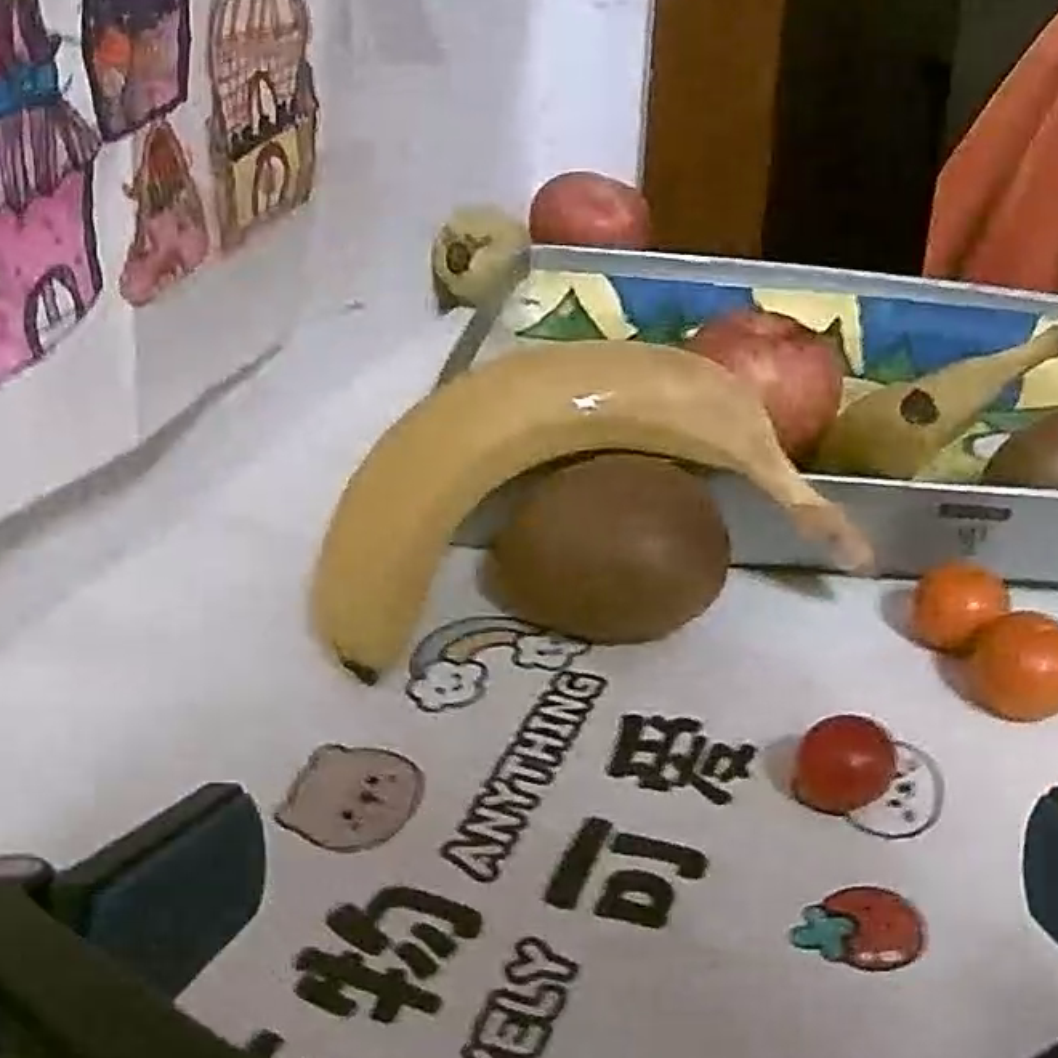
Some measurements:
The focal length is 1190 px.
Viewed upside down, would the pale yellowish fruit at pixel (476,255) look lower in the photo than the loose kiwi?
yes

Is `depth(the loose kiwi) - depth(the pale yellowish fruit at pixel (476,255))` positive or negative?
negative

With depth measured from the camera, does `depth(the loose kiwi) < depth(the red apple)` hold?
yes

